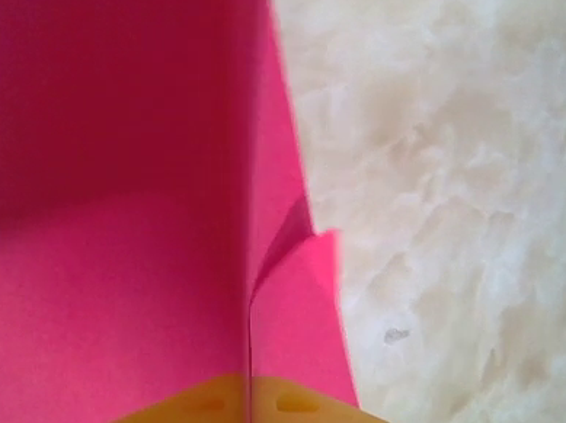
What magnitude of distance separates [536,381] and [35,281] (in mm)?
258

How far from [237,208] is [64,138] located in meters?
0.050

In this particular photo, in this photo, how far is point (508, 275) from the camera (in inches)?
9.92

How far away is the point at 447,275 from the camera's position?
8.75 inches

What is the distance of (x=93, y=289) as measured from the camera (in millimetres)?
130

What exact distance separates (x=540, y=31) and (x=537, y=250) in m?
0.097

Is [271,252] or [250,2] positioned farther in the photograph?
[271,252]

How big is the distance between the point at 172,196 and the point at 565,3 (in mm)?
189

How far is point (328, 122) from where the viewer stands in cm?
16.6

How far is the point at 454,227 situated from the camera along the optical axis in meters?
0.218

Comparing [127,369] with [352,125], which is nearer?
[127,369]

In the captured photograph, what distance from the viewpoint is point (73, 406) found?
0.435 feet

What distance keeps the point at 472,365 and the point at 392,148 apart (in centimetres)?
11.5

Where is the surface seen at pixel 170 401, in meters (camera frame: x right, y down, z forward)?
(-0.016, 0.027, 0.081)

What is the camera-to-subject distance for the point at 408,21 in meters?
0.178

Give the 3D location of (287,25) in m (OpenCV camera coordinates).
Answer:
(0.001, -0.049, 0.149)

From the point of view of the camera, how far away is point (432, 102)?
0.194 m

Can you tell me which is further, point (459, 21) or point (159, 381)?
point (459, 21)

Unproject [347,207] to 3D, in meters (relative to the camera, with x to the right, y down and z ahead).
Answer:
(0.019, -0.001, 0.179)

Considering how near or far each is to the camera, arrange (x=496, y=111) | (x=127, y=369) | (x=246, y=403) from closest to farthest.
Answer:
1. (x=246, y=403)
2. (x=127, y=369)
3. (x=496, y=111)

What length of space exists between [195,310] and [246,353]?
2.4cm

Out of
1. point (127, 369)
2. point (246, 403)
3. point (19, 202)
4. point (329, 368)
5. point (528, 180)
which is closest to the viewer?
point (246, 403)

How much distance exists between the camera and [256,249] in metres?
0.159
